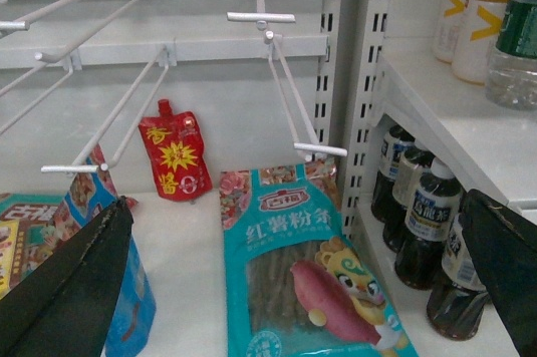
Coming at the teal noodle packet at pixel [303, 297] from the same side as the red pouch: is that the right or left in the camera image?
left
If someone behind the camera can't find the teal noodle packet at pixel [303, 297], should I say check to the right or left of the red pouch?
right
